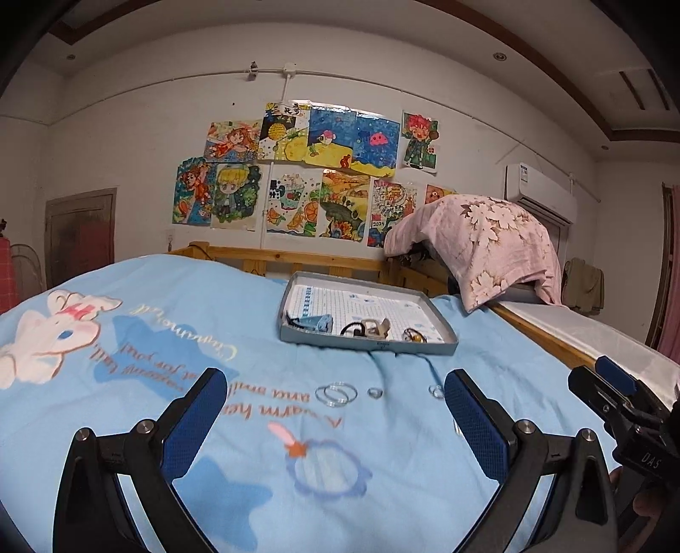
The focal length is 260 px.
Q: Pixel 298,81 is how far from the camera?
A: 107.3 cm
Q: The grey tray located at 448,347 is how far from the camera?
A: 46.5 cm
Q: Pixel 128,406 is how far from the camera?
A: 18.2 cm
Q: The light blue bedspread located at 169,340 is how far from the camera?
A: 32.6 cm
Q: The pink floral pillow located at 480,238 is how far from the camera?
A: 65.4 cm
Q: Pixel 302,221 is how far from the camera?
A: 130.9 cm
